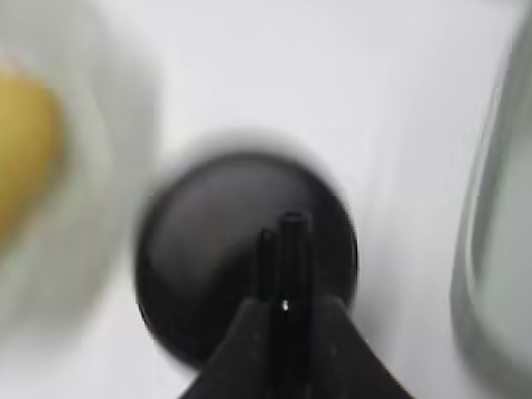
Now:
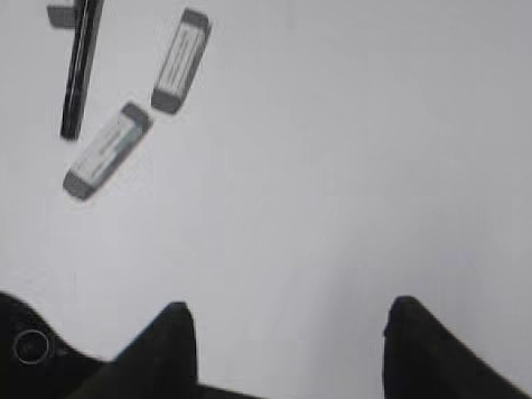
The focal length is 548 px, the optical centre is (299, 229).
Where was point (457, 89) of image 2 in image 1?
out of view
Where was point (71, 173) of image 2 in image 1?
out of view
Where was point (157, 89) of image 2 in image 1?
out of view
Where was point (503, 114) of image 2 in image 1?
out of view
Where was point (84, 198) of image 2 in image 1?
out of view
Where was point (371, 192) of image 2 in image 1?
out of view
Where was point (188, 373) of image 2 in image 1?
on the gripper
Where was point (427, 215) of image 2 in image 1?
out of view
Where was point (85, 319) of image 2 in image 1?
out of view
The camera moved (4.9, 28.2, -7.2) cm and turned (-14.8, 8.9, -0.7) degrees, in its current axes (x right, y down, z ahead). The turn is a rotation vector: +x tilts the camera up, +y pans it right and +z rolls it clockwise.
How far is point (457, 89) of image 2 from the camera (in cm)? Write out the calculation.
Match in image 1: out of view, so can't triangulate
Depth by eye ≈ 34.0 cm
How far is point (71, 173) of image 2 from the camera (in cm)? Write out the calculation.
Match in image 1: out of view, so can't triangulate
Depth by eye ≈ 30.0 cm
